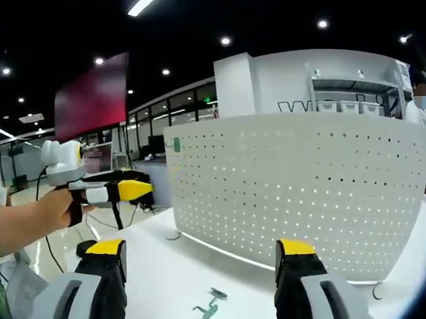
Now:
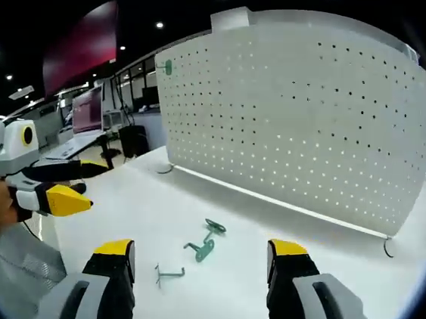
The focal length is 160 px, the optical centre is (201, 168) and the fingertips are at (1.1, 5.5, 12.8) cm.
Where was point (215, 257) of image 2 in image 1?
[219, 317]
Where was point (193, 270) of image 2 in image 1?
out of view
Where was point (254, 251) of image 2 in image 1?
[255, 312]
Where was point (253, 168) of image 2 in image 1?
[253, 236]
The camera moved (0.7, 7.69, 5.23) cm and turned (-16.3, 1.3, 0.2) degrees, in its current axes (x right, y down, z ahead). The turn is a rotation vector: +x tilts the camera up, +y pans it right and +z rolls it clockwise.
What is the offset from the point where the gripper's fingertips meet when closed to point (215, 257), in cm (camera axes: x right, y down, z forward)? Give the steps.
Same point in image 1: (219, 317)
Lens distortion: too large to triangulate
Depth by eye ≈ 22.9 cm
Right of the camera ≈ 2.4 cm
Down from the camera ≈ 14.5 cm
Offset = (right, down, depth) - fingertips = (2.4, 14.5, 22.9) - (1.1, 5.5, 12.8) = (1.3, 9.0, 10.1) cm
Between the fingers? no
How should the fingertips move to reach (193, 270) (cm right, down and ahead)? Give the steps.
Same point in image 1: out of view, so can't triangulate
Depth by eye ≈ 20.9 cm
Right of the camera ≈ -1.2 cm
Down from the camera ≈ 15.8 cm
Offset = (right, down, depth) - fingertips = (-1.2, 15.8, 20.9) - (1.1, 5.5, 12.8) = (-2.3, 10.3, 8.1) cm
Between the fingers? no
